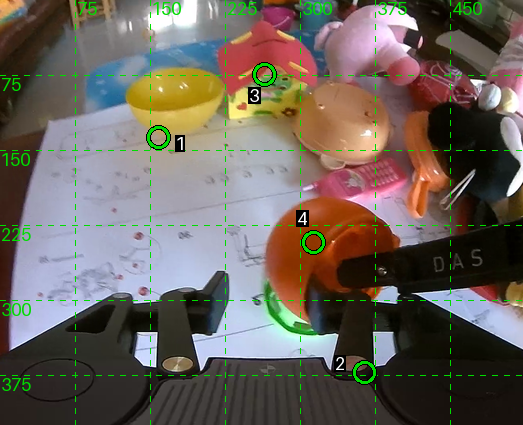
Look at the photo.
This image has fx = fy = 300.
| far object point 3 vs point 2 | point 3 |
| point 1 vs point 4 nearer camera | point 4 |
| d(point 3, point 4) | 18.9 centimeters |
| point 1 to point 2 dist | 29.9 centimeters |
